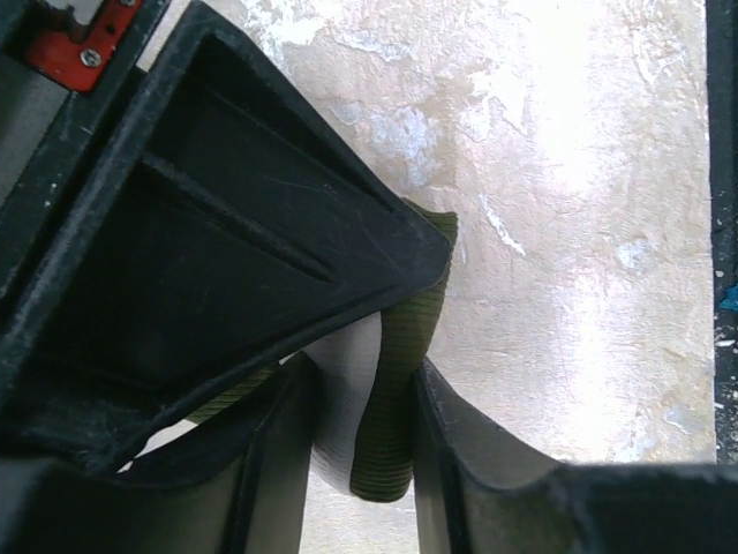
Where along the depth axis is the spot at (x=280, y=189), counting from the camera? Answer: 9.6cm
How far into the scene is the spot at (x=375, y=329), counting from the camera? Answer: 12.2cm
The spot at (x=314, y=464) vs the spot at (x=103, y=197): is the first one farther from the camera? Reply YES or NO. Answer: YES
In terms of depth, which comes first from the camera: the spot at (x=167, y=49) or the spot at (x=622, y=361)? Answer: the spot at (x=167, y=49)
